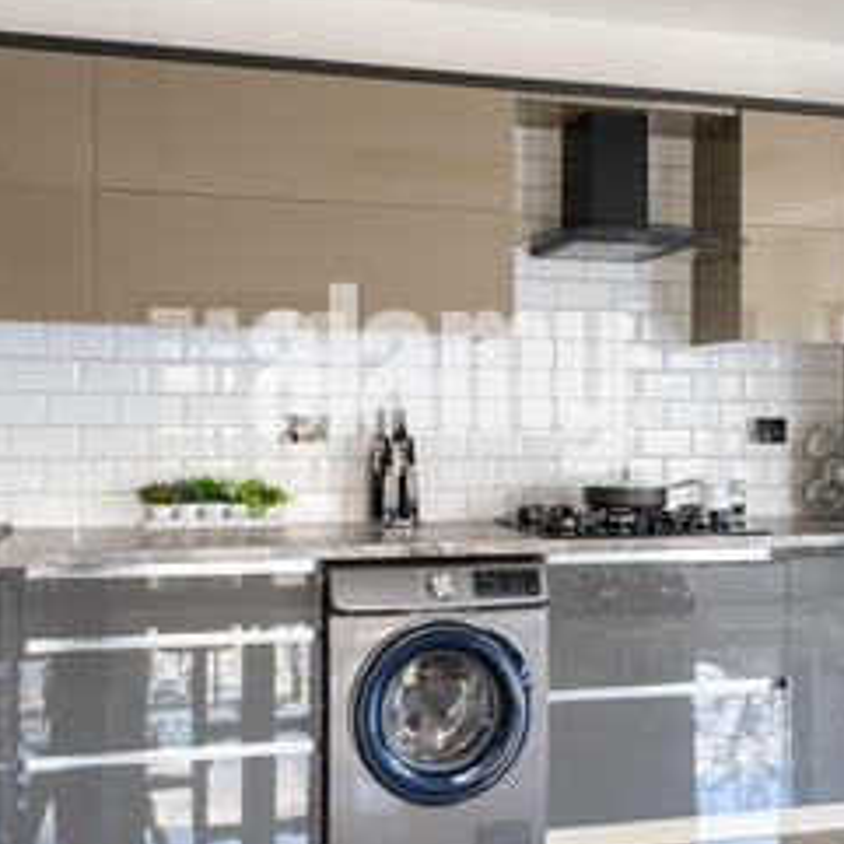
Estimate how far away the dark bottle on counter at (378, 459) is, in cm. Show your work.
Edges: (380, 409), (380, 522)
Physical span ≈ 38.8 cm
Span in pixels = 522 − 409 = 113 px
Focal length ≈ 920 px
Distance from the camera = focal length × physical span / span in pixels = 920 × 38.8 / 113 = 315.9 cm
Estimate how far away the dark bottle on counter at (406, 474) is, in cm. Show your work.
Edges: (404, 413), (406, 522)
Physical span ≈ 37.6 cm
Span in pixels = √((406 − 404)² + (522 − 413)²) = 109 px
Distance from the camera = focal length × physical span / span in pixels = 920 × 37.6 / 109 = 317.4 cm
